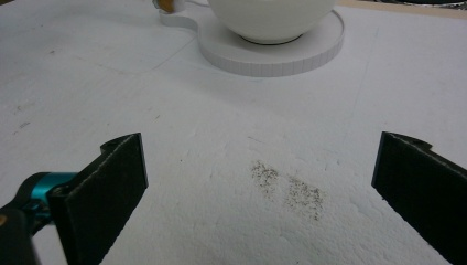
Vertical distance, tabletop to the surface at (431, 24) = 0.0 cm
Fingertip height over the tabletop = 5.3 cm
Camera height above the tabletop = 14.1 cm
